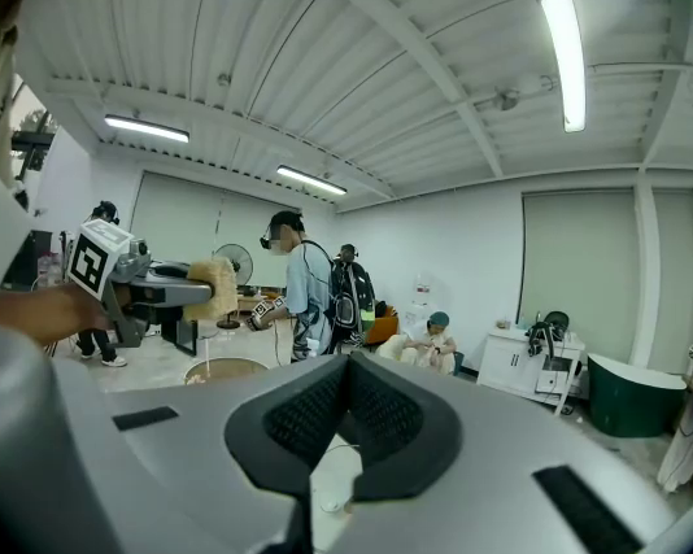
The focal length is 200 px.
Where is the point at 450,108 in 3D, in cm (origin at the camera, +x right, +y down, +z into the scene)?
(90.6, -145.8, 121.6)

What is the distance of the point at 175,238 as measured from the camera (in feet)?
10.859

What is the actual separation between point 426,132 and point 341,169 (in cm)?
138.6

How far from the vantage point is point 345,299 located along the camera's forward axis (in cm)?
108.6

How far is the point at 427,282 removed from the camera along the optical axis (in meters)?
2.853

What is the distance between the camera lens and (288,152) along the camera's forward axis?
7.604 feet

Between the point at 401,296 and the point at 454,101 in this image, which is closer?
the point at 454,101

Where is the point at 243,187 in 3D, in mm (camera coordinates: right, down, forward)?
(-2264, -1905, 3739)

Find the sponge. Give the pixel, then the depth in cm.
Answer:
[227, 274], 24.9 cm

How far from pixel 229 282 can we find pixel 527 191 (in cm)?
327.9

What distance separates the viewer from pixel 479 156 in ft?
6.437

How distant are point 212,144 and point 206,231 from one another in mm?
1892

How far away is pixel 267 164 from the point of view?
121.86 inches

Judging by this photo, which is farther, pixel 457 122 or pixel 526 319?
pixel 526 319

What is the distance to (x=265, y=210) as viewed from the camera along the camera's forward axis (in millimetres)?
4290

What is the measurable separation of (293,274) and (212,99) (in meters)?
2.331

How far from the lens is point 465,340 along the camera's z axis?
8.234 feet

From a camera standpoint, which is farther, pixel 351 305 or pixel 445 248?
pixel 445 248
